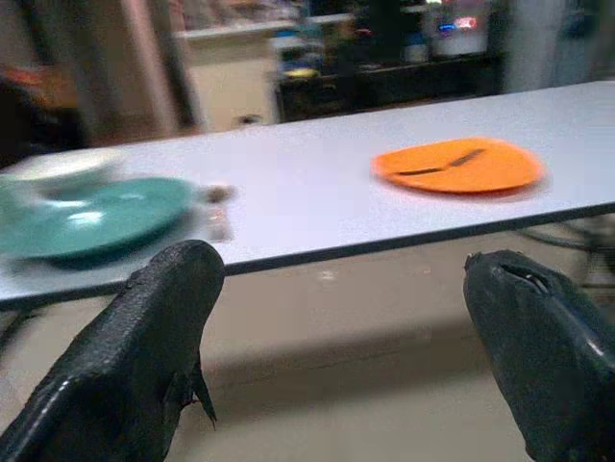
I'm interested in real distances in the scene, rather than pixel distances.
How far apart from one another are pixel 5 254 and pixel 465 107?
36.09 inches

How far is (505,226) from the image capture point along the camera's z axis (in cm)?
41.0

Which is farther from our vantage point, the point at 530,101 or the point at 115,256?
the point at 530,101

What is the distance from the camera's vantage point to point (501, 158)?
553 mm

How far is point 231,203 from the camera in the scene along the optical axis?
1.723ft

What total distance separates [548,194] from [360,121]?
519 mm

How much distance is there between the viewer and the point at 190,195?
500 millimetres

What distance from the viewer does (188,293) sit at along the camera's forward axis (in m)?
0.081

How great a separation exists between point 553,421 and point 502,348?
17mm

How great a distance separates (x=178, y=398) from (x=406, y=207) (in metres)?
0.419

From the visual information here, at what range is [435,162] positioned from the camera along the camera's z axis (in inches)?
22.60

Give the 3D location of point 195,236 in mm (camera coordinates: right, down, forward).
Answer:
(-131, 5, 445)

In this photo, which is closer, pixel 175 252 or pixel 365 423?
pixel 175 252

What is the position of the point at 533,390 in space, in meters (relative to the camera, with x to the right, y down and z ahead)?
(0.042, 0.030, 0.073)

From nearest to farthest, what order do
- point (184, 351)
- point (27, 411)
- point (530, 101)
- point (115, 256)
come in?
point (27, 411) → point (184, 351) → point (115, 256) → point (530, 101)

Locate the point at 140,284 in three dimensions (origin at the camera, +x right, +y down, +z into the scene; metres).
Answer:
(-0.032, 0.010, 0.073)

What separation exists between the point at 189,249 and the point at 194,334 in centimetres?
1.9

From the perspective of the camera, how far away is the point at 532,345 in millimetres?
72

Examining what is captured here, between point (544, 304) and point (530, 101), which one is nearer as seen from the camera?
point (544, 304)

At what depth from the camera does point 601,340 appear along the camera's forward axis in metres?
0.060

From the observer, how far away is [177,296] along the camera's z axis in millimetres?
75

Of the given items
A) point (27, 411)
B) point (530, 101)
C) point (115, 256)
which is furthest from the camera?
point (530, 101)

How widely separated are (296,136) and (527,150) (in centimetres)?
44.9
